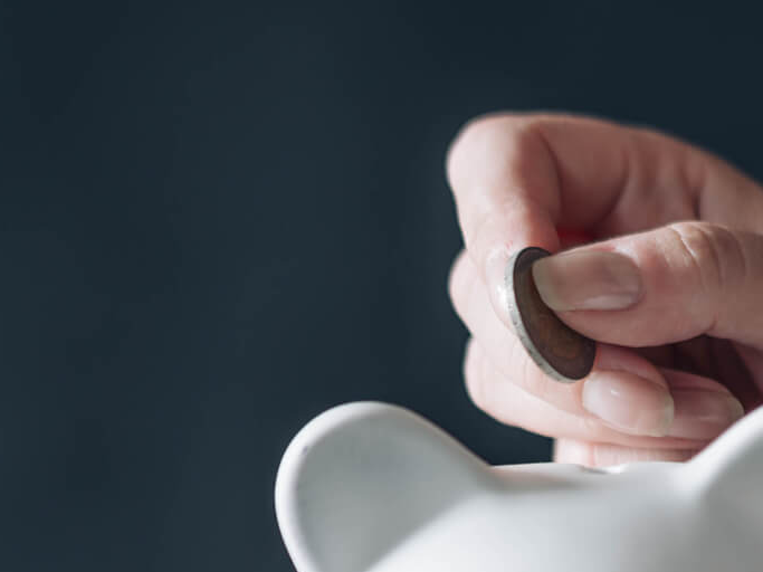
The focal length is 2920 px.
Range to the coin held in fingers at column 544, row 323, in centimeters? Answer: 48.6
how long is the coin held in fingers at column 544, row 323
Report lengths in centimeters. Answer: 2.2
